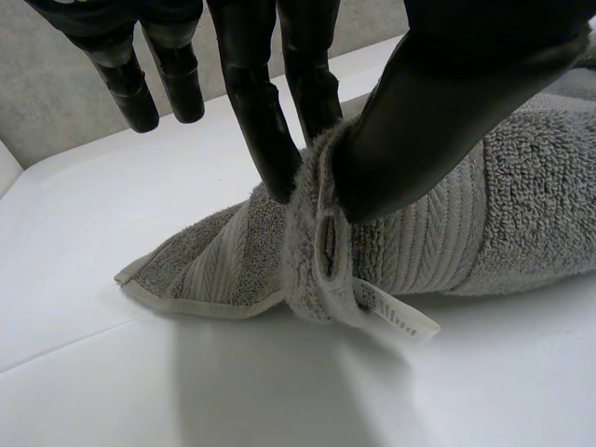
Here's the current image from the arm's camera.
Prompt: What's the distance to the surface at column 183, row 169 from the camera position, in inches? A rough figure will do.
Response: 17 inches

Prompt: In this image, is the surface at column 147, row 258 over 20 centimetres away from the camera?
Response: yes

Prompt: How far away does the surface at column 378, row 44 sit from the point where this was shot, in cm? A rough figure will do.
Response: 74 centimetres

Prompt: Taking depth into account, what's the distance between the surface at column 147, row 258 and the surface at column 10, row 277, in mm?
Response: 161 millimetres

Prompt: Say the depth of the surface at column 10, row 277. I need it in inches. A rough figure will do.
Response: 13 inches

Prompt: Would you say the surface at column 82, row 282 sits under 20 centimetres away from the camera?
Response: no

